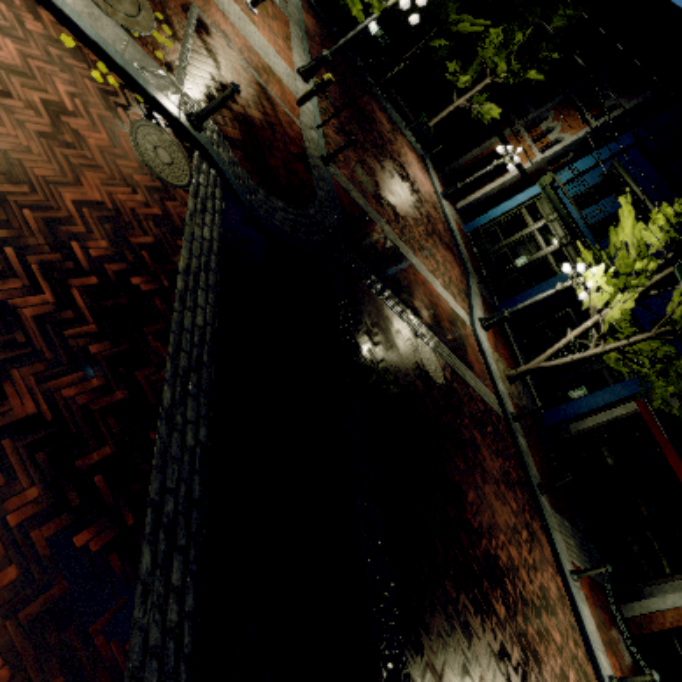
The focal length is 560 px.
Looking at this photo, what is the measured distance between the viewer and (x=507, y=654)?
350 inches

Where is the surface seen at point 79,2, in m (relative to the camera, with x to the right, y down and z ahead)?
(-3.26, -4.22, 6.39)

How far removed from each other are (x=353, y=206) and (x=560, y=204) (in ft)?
45.0

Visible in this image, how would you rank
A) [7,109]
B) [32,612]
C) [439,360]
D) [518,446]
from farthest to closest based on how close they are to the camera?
[518,446], [439,360], [7,109], [32,612]

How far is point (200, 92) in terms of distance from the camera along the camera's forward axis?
8296 mm

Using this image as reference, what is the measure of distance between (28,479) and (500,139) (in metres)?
28.6

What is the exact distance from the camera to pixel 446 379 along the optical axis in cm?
1279

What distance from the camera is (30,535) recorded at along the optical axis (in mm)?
3453

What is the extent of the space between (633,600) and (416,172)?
52.5 feet

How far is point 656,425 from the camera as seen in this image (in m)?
16.4

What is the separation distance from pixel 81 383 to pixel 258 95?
26.5 feet

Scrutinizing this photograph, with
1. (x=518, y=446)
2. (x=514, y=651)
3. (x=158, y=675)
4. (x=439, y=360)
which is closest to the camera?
(x=158, y=675)

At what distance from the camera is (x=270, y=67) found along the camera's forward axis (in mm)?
12092

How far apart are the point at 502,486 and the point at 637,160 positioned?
1662cm

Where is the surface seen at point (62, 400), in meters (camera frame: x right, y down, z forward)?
(-2.09, 0.43, 4.04)

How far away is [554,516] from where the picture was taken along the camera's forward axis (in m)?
14.7

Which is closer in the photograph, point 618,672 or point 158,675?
point 158,675

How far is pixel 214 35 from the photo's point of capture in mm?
9952

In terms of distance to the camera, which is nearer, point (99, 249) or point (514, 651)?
point (99, 249)

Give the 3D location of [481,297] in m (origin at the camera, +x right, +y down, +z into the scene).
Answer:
(4.97, -1.69, 20.89)

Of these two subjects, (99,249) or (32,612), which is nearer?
(32,612)

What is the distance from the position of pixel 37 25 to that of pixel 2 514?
17.5 ft

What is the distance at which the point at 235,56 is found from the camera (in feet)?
34.2
